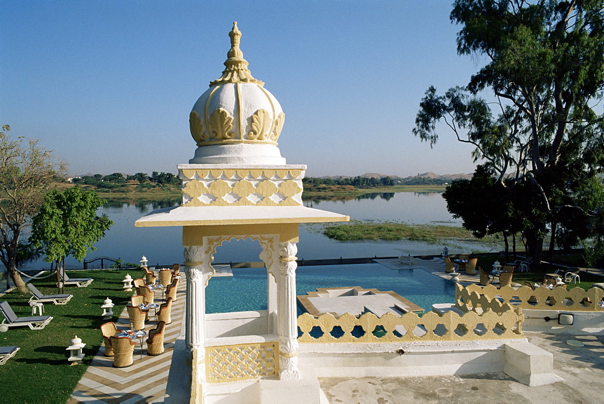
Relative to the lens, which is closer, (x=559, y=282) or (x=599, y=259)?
(x=559, y=282)

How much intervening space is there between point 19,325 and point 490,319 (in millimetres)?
11470

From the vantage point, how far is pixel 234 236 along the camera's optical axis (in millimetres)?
5957

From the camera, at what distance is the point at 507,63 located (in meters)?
18.3

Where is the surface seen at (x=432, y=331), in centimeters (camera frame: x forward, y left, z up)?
(712, -218, -215)

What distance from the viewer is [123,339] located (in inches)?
353

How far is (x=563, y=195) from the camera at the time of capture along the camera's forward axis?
19656mm

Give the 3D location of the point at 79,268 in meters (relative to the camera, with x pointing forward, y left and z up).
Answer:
(24.86, 12.94, -3.86)

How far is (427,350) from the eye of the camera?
701 centimetres

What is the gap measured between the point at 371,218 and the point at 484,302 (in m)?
54.1

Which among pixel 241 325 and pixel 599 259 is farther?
pixel 599 259

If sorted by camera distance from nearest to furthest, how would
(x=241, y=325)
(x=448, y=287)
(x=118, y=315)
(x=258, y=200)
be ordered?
(x=258, y=200)
(x=241, y=325)
(x=118, y=315)
(x=448, y=287)

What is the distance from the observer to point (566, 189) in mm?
20312

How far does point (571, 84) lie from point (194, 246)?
2021cm

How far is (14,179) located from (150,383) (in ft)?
38.6

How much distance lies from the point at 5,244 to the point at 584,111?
25.0 metres

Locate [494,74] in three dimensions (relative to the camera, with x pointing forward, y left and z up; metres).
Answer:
(21.03, -9.49, 6.27)

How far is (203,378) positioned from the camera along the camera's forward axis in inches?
217

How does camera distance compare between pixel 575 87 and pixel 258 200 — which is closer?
pixel 258 200

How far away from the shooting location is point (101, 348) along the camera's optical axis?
33.3 feet

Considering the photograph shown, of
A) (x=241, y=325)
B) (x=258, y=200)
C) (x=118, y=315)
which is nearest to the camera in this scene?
(x=258, y=200)

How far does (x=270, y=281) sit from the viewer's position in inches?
283

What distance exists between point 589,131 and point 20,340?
74.1 feet
